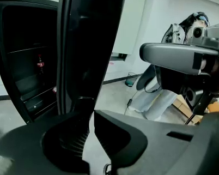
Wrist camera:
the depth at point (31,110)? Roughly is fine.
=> It's 22 inches away.
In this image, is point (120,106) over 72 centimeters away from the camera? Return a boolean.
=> True
